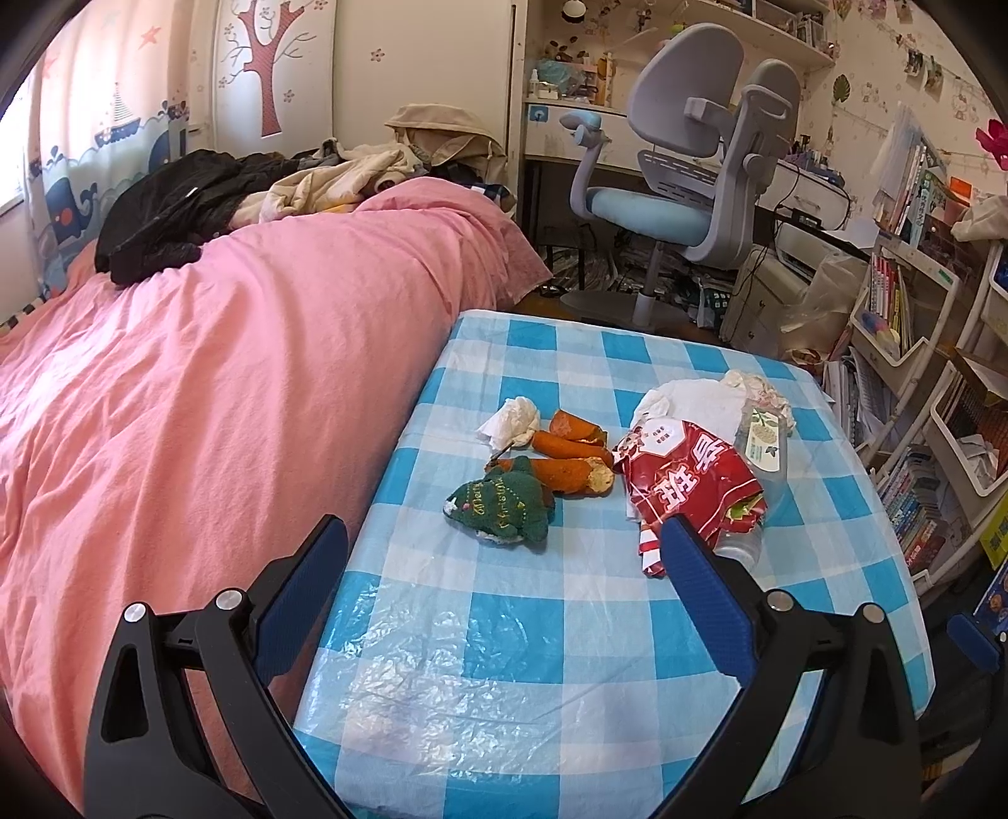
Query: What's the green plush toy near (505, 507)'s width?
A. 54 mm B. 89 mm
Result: A
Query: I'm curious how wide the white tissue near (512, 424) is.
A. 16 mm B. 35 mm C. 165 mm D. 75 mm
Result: B
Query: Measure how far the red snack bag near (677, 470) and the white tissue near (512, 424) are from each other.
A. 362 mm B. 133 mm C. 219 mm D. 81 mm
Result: B
